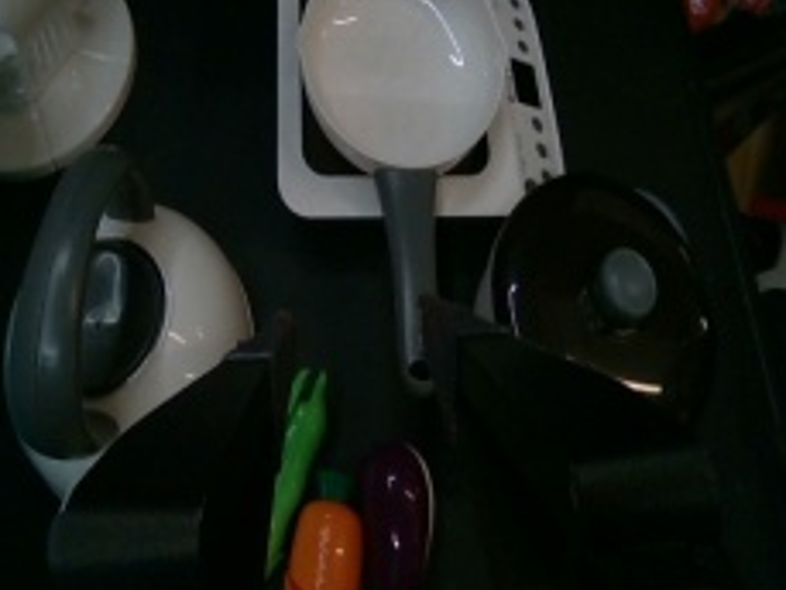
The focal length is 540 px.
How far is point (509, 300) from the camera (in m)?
0.262
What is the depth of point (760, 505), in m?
0.304
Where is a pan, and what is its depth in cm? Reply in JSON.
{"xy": [403, 56], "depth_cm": 32.5}
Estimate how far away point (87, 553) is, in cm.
6.8
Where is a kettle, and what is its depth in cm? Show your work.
Pixel: (121, 303)
Endpoints: (4, 387), (190, 223)
Size in the image = sqrt((190 - 4)**2 + (387 - 223)**2) = 248 px
Actual size ~ 9.7 cm
Distance = focal length * actual size / size in the image = 540 * 9.7 / 248 = 21.1 cm
